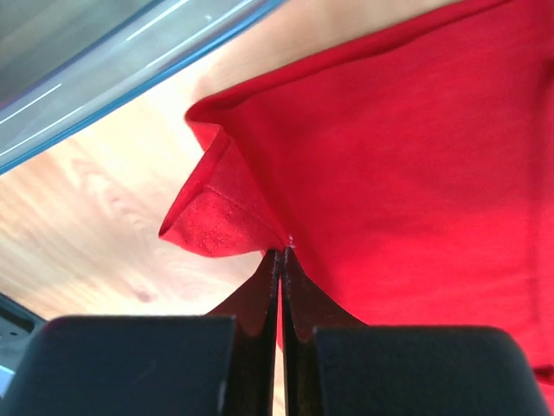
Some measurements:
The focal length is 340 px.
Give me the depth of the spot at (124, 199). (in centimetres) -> 21.0 cm
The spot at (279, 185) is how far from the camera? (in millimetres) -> 195 mm
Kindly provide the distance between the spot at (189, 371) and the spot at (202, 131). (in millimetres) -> 157 mm
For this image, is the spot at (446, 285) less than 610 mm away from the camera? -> yes
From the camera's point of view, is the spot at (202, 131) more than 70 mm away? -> yes
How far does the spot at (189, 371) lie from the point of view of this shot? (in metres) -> 0.030 m
